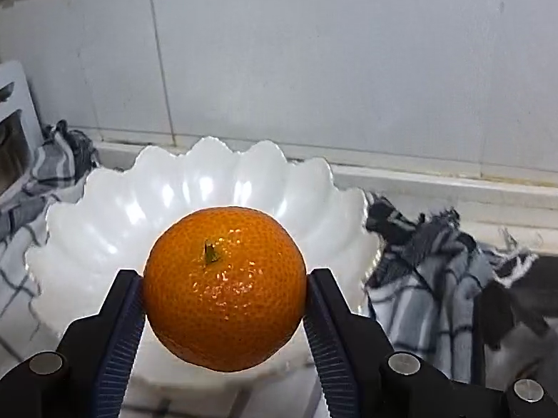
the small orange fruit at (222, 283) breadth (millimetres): 42
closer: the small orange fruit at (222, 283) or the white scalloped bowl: small orange fruit
